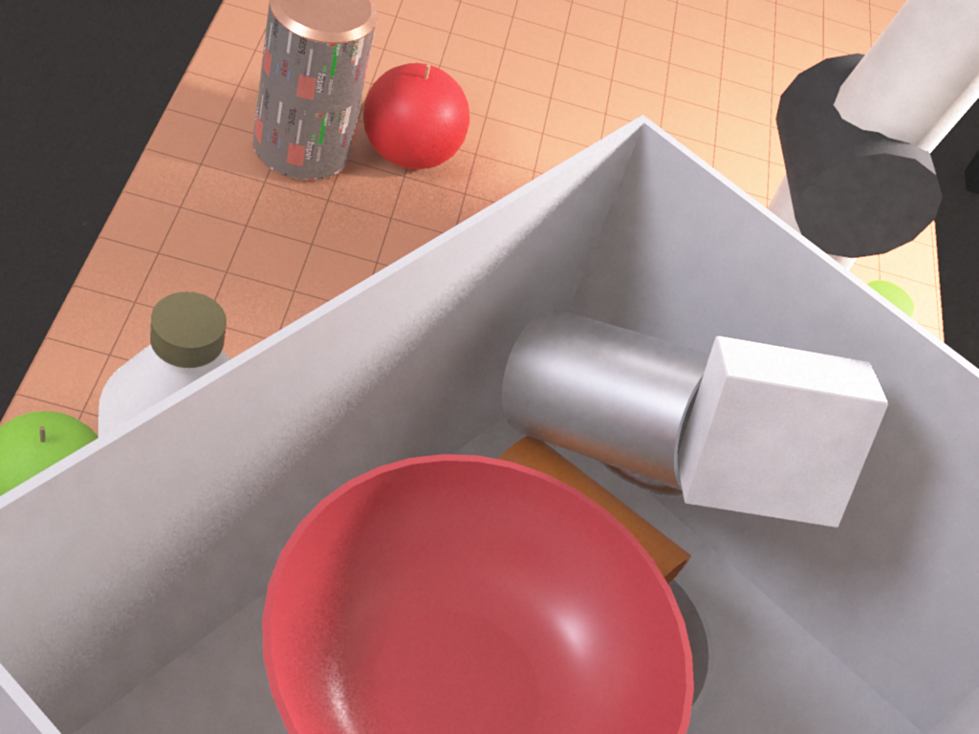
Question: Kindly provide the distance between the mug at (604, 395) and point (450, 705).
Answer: 168 mm

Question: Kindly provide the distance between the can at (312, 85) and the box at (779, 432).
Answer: 395 mm

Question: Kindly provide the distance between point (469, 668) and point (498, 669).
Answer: 12 mm

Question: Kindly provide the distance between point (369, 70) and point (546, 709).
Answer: 578 mm

